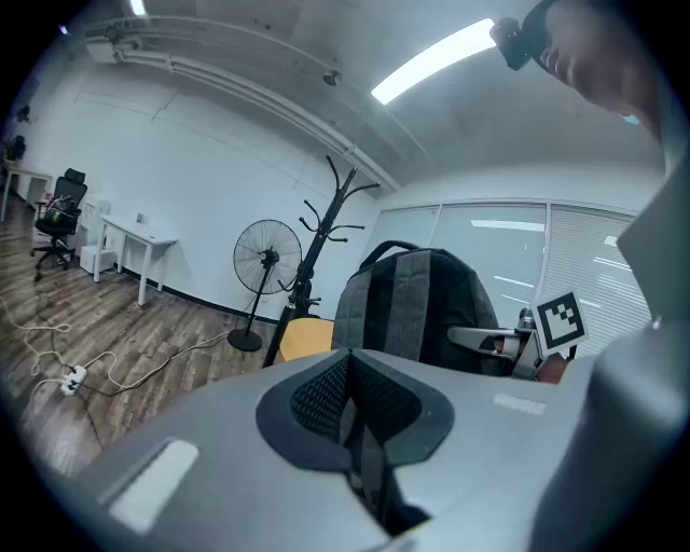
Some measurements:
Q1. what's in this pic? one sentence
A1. A fisheye wrist-camera view of an office-like room, with a dark backpack just beyond the gripper and a standing fan and coat rack behind it.

Q2. What's nearer the camera in this picture, the coat rack seen at x=313, y=247 or pixel x=212, y=367?
A2. the coat rack seen at x=313, y=247

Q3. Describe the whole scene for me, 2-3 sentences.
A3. The view is a wide fisheye shot of a room with white walls, a wood-look floor and exposed pipes near the ceiling. A black and grey backpack sits in front of windows with blinds, near a black coat rack and a standing fan, with white desks and an office chair off to the left. Part of a person wearing something on their head shows at the top right, and a square black-and-white marker is on a device to the right of the backpack.

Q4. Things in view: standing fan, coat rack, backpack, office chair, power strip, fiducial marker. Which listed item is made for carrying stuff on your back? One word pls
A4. Backpack

Q5. Estimate the camera's range to pixel x=239, y=242. Give it in feet.
A5. 4.7 feet

